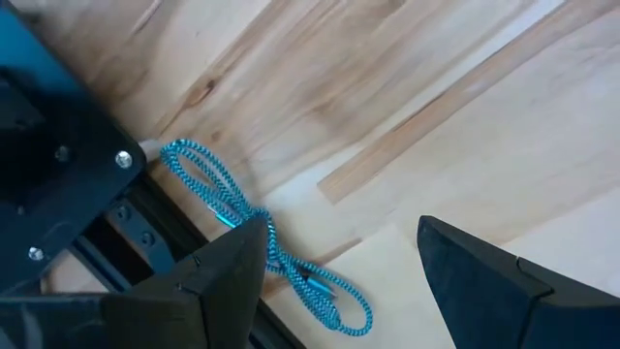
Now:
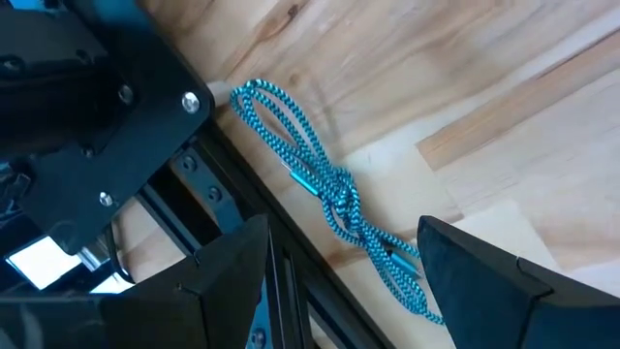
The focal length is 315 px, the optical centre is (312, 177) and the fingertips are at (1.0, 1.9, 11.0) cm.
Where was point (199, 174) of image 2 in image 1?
[132, 221]
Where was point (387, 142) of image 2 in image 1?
[294, 183]
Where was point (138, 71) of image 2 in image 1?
[74, 133]
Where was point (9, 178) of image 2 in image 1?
out of view
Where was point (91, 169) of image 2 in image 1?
[23, 225]
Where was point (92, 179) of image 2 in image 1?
[23, 235]
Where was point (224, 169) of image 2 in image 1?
[157, 215]
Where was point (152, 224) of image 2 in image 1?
[85, 276]
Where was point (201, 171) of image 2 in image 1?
[134, 218]
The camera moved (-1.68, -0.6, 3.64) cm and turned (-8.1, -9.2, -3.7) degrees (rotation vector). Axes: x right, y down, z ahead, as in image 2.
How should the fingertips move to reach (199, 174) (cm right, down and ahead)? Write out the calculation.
Match in image 1: (132, 221)
Lens distortion: small, but there's too little parallax to triangulate reliably
Depth ≈ 17.1 cm
Right of the camera = (x - centre x) × depth / focal length = (199 - 312) × 17.1 / 315 = -6.1 cm
Down from the camera = (y - centre y) × depth / focal length = (174 - 177) × 17.1 / 315 = -0.2 cm
From the fingertips = (right, down, depth) - fingertips = (-6.1, -0.2, 17.1) - (1.0, 1.9, 11.0) = (-7.1, -2.1, 6.1) cm
Between the fingers? no
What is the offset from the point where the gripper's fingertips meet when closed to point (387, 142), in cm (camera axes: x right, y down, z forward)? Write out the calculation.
Match in image 1: (294, 183)
Lens distortion: small
Corrected for the turn = (294, 183) rotated by (8.1, 9.2, 3.7) degrees = (346, 139)
Disparity in x = 346 - 387 = -41 px
Pixels from centre = 346 - 312 = 34 px
Depth = (focal length × move right - pixels from centre × move ahead) / disparity = (315 × (-1.68) - 34 × 3.64) / (-41) = (-529.2 - 123.76) / (-41) = -652.96 / (-41) = 15.9 cm
Right of the camera = (x - centre x) × depth / focal length = (387 - 312) × 15.9 / 315 = 3.8 cm
Down from the camera = (y - centre y) × depth / focal length = (142 - 177) × 15.9 / 315 = -1.8 cm
From the fingertips = (right, down, depth) - fingertips = (3.8, -1.8, 15.9) - (1.0, 1.9, 11.0) = (2.8, -3.7, 4.9) cm
Between the fingers? no
